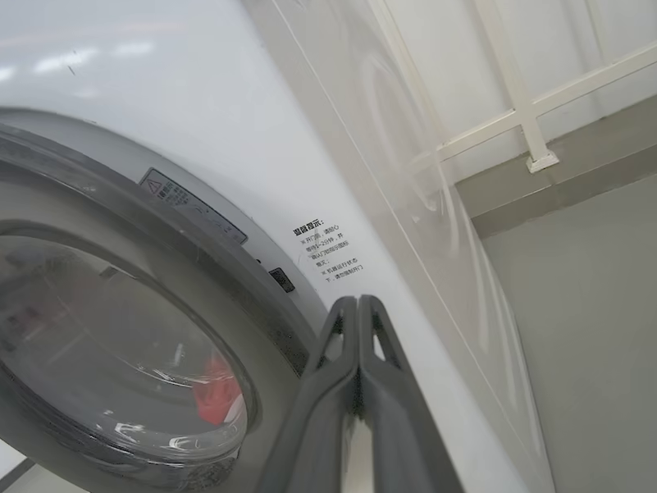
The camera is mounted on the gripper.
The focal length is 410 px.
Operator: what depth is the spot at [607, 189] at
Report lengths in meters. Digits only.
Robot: 1.000
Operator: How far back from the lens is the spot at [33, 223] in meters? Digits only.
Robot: 0.262
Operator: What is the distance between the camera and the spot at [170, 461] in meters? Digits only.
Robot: 0.469
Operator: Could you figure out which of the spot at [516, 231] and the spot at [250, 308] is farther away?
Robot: spot at [516, 231]
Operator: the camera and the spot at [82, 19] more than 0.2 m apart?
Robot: Yes
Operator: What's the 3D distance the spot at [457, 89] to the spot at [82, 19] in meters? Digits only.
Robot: 1.127
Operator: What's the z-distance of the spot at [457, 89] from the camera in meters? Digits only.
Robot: 1.185
